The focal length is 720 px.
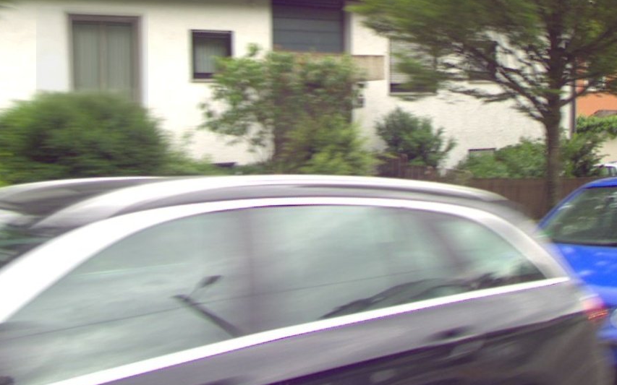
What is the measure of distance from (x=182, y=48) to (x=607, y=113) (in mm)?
21408

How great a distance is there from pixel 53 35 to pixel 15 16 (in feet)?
2.40

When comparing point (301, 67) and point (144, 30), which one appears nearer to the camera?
point (301, 67)

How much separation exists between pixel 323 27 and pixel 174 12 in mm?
3642

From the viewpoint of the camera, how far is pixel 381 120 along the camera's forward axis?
16783mm

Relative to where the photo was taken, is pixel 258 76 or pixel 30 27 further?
pixel 30 27

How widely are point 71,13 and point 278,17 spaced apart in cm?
448

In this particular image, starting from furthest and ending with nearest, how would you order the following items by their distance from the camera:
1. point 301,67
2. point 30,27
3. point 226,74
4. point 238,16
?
point 238,16 → point 30,27 → point 301,67 → point 226,74

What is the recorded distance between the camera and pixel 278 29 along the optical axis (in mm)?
15722

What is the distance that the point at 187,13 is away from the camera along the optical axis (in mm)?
14342

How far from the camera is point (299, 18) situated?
16.0 metres

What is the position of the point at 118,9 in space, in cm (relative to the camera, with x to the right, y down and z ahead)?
(-368, -341, 1363)

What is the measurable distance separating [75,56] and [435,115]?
865 centimetres

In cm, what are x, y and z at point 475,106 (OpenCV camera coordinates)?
(420, -209, 1823)

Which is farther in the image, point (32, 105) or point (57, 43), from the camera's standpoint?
point (57, 43)

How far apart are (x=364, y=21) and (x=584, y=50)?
8.64 feet

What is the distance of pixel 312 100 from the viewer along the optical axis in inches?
470

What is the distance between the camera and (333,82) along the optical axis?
36.2 feet

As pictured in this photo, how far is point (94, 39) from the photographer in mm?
13795

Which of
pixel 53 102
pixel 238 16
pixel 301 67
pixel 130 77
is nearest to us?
pixel 53 102

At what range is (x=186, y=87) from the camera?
14.5 metres

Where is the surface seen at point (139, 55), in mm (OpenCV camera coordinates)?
(-3335, -2592, 13929)

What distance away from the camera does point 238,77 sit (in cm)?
1079
